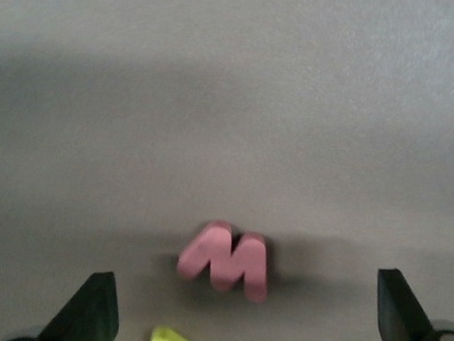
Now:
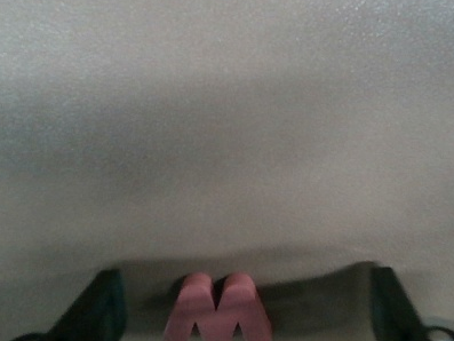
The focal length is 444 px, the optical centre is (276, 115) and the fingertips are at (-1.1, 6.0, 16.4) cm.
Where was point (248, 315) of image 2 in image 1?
[255, 267]
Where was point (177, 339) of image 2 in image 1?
[191, 270]
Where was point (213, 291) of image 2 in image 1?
[232, 238]
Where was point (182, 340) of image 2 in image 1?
[195, 273]
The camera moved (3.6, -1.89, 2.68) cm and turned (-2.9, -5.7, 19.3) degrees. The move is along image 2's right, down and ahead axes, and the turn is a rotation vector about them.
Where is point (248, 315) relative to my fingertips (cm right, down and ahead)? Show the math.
Match in image 1: (255, 267)
Lens distortion: small
Without the rotation = (255, 267) rotated by (2.9, 5.7, -19.3) degrees = (346, 235)
Disparity in x = 346 − 248 = 98 px
Pixels from centre = 346 − 276 = 70 px
Depth = (focal length × move right − pixels from centre × move ahead) / disparity = (444 × 3.6 − 70 × 2.68) / 98 = (1598.4 − 187.6) / 98 = 1410.8 / 98 = 14.4 cm
Right of the camera = (x − centre x) × depth / focal length = (248 − 276) × 14.4 / 444 = -0.9 cm
Down from the camera = (y − centre y) × depth / focal length = (315 − 115) × 14.4 / 444 = 6.5 cm
From the fingertips = (right, down, depth) − fingertips = (-0.9, 6.5, 14.4) − (-1.1, 6.0, 16.4) = (0.2, 0.5, -2.0) cm
Is that point where the fingertips would close? yes
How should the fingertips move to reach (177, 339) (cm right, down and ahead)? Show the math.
Match in image 1: (191, 270)
Lens distortion: small
Without the rotation = (191, 270) rotated by (2.9, 5.7, -19.3) degrees = (287, 256)
Disparity in x = 287 − 177 = 110 px
Pixels from centre = 287 − 276 = 11 px
Depth = (focal length × move right − pixels from centre × move ahead) / disparity = (444 × 3.6 − 11 × 2.68) / 110 = (1598.4 − 29.48) / 110 = 1568.92 / 110 = 14.3 cm
Right of the camera = (x − centre x) × depth / focal length = (177 − 276) × 14.3 / 444 = -3.2 cm
Down from the camera = (y − centre y) × depth / focal length = (339 − 115) × 14.3 / 444 = 7.2 cm
From the fingertips = (right, down, depth) − fingertips = (-3.2, 7.2, 14.3) − (-1.1, 6.0, 16.4) = (-2.1, 1.2, -2.1) cm
Is that point where the fingertips would close? maybe
